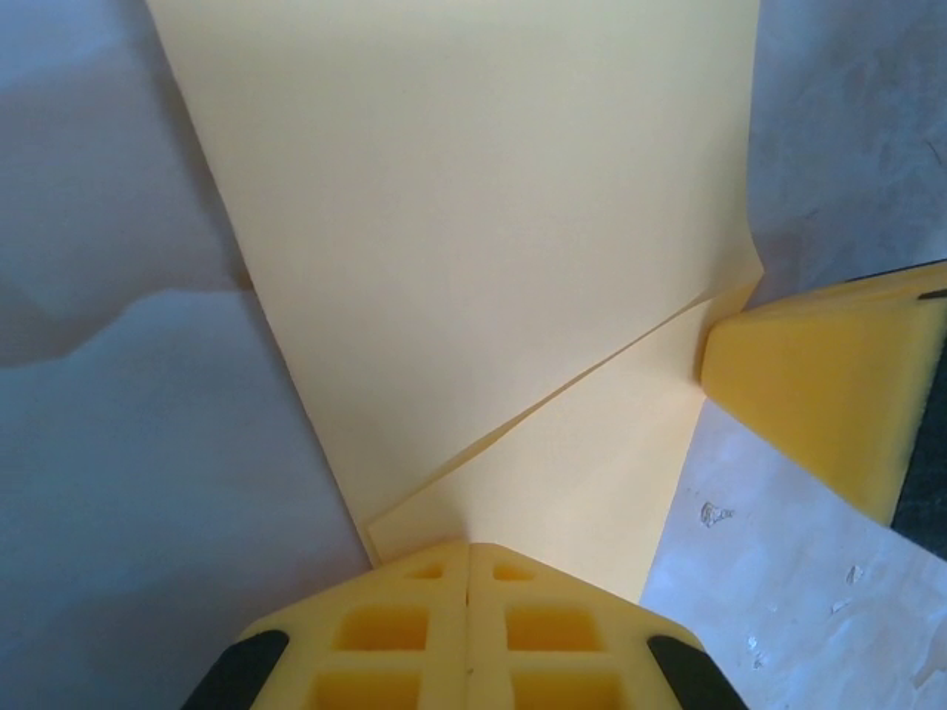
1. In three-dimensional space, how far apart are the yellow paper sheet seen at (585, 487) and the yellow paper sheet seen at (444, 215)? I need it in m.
0.056
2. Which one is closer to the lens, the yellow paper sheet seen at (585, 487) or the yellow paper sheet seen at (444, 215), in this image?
yellow paper sheet seen at (444, 215)
